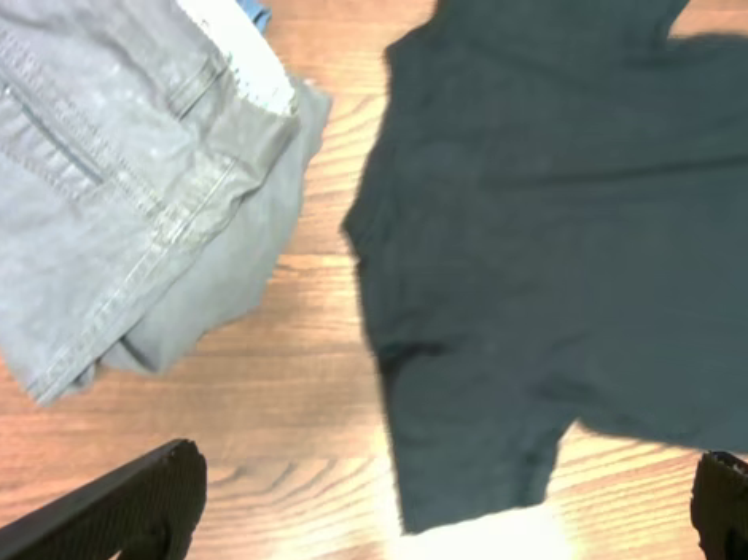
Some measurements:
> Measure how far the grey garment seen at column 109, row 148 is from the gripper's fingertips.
~287 mm
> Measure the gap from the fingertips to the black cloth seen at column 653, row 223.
~398 mm
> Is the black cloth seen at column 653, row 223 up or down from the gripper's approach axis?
down
